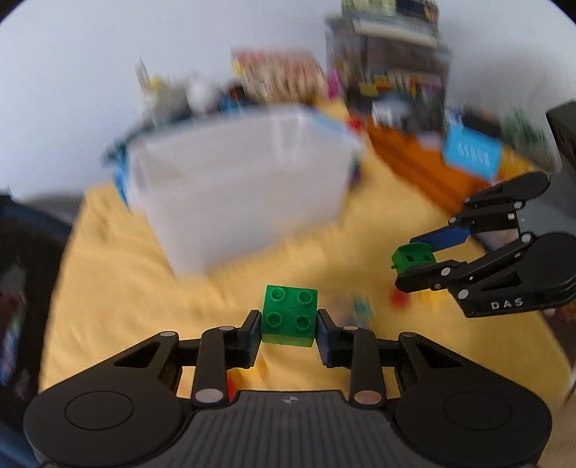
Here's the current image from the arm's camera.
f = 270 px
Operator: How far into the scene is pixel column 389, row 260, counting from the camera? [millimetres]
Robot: 325
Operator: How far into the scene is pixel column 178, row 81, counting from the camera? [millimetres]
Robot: 518
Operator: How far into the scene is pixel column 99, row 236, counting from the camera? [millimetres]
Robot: 346
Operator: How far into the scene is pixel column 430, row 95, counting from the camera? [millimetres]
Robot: 462
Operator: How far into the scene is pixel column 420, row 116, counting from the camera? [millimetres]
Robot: 423
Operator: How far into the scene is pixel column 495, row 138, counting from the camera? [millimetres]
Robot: 291
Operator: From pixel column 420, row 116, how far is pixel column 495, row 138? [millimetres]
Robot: 171
